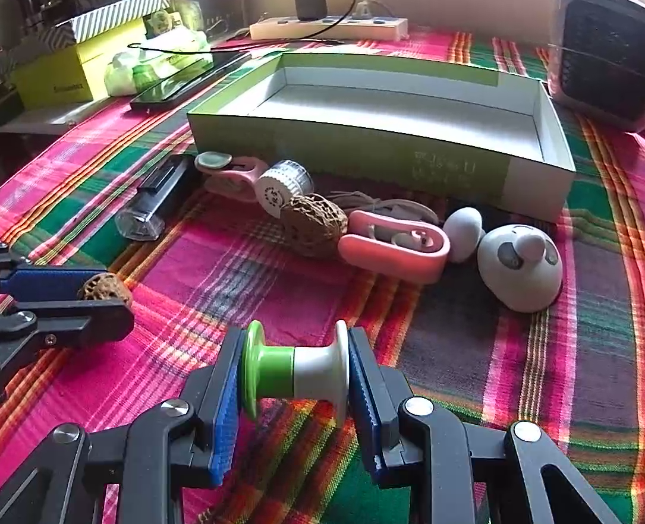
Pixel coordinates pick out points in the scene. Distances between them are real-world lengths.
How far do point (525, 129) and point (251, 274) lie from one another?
236 millimetres

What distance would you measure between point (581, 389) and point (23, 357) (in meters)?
0.206

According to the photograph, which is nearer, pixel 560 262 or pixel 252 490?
pixel 252 490

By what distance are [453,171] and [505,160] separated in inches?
1.12

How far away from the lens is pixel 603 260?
15.4 centimetres

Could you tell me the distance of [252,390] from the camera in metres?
0.099

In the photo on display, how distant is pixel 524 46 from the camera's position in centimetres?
45.5

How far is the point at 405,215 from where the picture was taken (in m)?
0.170

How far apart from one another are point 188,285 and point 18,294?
0.283ft

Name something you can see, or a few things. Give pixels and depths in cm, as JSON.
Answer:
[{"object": "power strip", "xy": [374, 30], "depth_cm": 44.2}]

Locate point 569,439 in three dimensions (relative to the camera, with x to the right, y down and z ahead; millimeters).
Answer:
(92, 66, 100)

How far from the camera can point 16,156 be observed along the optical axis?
2.380ft

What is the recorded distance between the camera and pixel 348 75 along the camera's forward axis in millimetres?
302

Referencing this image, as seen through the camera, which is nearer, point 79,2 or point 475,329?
point 475,329

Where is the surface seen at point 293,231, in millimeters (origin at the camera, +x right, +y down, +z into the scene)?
(-13, -13, 161)

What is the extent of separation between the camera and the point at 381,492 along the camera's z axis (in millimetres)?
99

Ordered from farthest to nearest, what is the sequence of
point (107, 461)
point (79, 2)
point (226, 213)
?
point (79, 2) > point (226, 213) > point (107, 461)

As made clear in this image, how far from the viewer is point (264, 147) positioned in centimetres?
21.7
